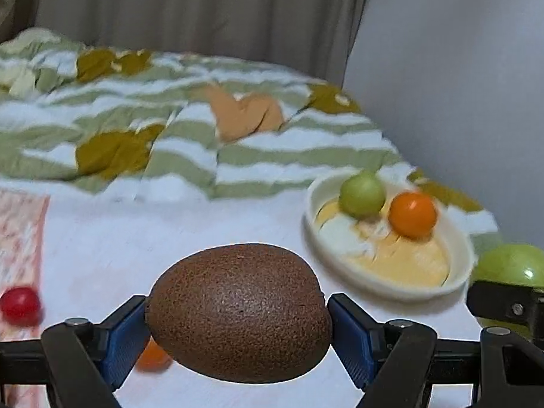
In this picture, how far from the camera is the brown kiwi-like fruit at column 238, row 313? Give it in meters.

0.128 m

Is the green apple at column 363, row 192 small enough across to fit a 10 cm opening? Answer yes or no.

yes

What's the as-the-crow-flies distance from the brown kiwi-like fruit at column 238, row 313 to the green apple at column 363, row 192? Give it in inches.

15.2 in

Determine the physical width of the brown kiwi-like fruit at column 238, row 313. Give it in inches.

2.3 in

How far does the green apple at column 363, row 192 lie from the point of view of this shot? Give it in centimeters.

48.5 cm

